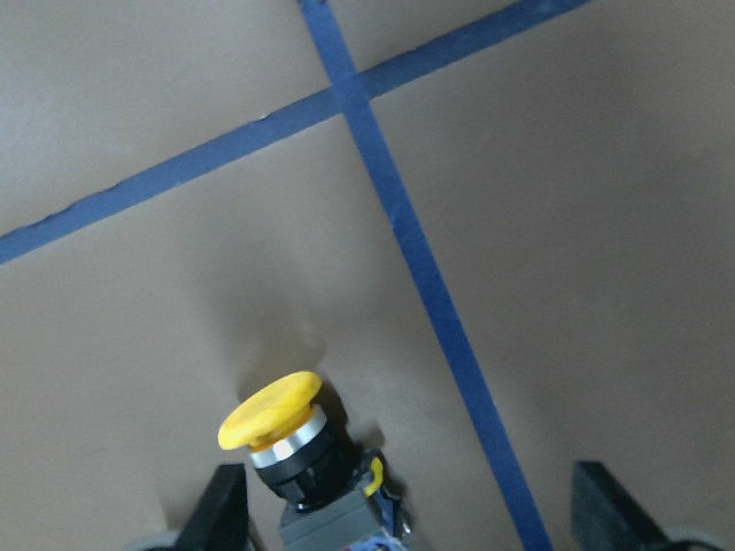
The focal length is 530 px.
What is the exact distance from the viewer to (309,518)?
0.17 m

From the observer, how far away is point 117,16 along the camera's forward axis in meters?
0.19

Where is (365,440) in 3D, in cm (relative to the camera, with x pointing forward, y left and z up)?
(20.1, 0.3, -6.2)

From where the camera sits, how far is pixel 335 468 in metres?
0.18

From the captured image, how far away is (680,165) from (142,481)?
231mm

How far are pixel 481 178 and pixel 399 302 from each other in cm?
5.4

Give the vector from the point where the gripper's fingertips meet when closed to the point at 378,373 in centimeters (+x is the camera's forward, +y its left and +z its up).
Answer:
(3.8, 1.0, 2.2)

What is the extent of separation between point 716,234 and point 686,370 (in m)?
0.05

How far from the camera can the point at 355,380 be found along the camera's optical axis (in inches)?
7.83

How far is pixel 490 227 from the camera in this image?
0.627 ft

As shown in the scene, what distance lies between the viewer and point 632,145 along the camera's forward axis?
18.6 centimetres

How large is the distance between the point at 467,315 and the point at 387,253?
37mm

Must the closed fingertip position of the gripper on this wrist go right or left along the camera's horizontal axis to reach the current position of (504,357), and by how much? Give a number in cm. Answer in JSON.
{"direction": "right", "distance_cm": 3.7}

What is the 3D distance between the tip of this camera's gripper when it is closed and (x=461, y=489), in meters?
0.05

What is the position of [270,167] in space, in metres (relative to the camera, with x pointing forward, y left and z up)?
(0.194, 0.037, 0.040)

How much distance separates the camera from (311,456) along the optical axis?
17.4 centimetres

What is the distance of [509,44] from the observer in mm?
186

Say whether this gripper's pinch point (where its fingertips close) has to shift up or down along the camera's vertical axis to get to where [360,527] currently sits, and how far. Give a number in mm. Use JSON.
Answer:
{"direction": "down", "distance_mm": 24}

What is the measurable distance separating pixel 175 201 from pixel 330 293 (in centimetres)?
6.7

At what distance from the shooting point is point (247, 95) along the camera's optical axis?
0.19 metres

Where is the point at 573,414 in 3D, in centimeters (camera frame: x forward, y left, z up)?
(19.4, -7.4, -5.1)

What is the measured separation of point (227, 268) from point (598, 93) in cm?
14.7
